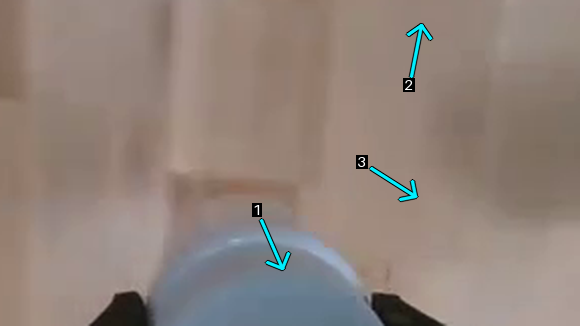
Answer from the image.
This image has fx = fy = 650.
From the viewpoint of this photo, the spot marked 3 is 199 mm away.
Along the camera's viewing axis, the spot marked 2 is 192 mm out.
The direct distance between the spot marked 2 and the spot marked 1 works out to 121 mm.
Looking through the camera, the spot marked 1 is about 90 mm away.
